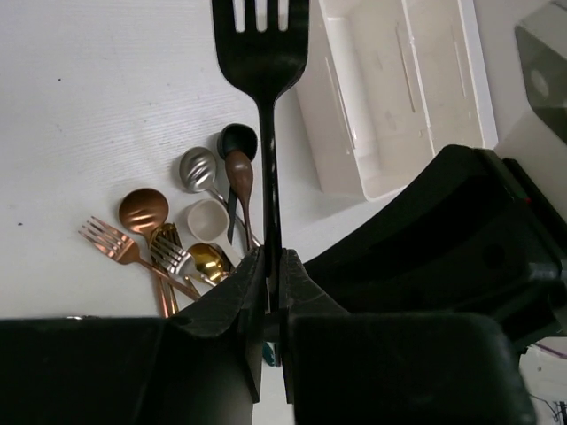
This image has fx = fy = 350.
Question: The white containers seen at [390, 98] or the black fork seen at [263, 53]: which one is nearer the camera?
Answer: The black fork

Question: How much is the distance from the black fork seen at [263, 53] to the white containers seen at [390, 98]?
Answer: About 44.0 centimeters

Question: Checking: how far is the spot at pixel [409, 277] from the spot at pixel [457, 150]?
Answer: About 5.3 centimeters

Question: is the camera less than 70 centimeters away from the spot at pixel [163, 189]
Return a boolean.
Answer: True

